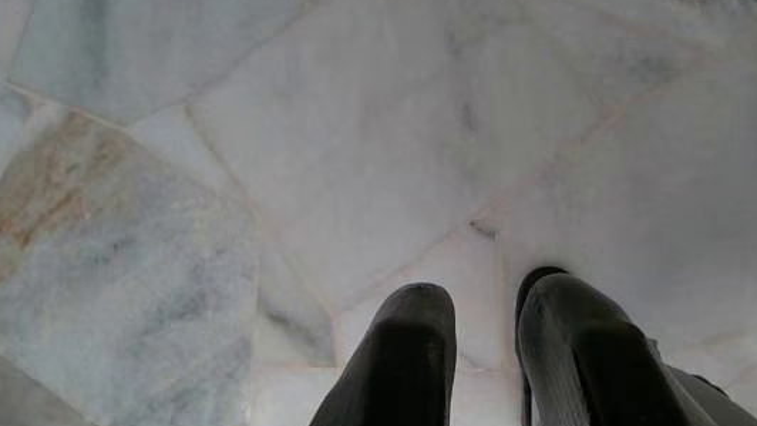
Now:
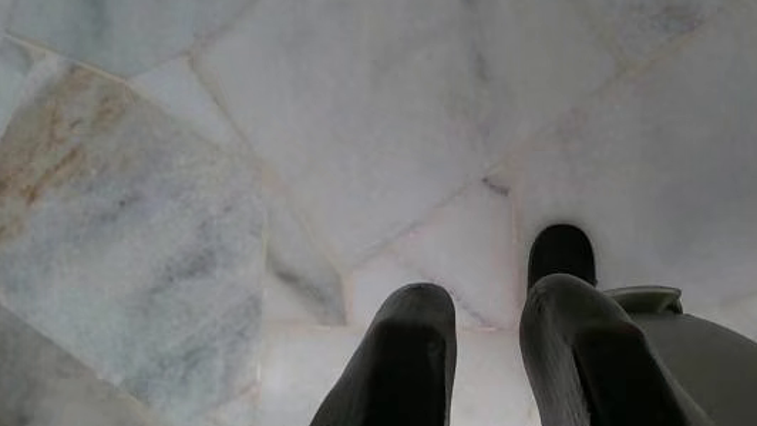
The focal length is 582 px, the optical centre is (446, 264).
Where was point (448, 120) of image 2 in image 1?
[437, 166]
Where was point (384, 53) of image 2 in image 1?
[375, 102]
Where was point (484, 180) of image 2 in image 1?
[471, 223]
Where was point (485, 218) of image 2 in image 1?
[473, 261]
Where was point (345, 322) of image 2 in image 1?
[334, 364]
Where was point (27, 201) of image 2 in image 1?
[21, 244]
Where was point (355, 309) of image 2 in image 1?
[344, 351]
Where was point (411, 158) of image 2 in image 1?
[401, 203]
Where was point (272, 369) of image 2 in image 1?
[262, 411]
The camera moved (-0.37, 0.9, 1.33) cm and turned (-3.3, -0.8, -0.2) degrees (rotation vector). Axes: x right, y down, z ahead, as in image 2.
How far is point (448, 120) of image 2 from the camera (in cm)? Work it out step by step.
Same point in image 1: (437, 166)
Lens distortion: small
With the camera's turn undone = (437, 166) rotated by (3.3, 0.8, 0.2) degrees = (445, 131)
Parallax in y = 131 − 120 = 11 px
Pixels from centre = 131 − 264 = -133 px
Depth = (focal length × move down − pixels from centre × move ahead) ÷ parallax = (582 × 0.9 − (-133) × 1.33) ÷ 11 = (523.8 − (-176.89)) ÷ 11 = 700.69 ÷ 11 = 63.7 cm
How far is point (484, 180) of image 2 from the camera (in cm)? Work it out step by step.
Same point in image 1: (471, 223)
Lens distortion: small
With the camera's turn undone = (471, 223) rotated by (3.3, 0.8, 0.2) degrees = (480, 189)
Parallax in y = 189 − 180 = 9 px, too small to triangulate
Estimated depth ≈ 63.5 cm
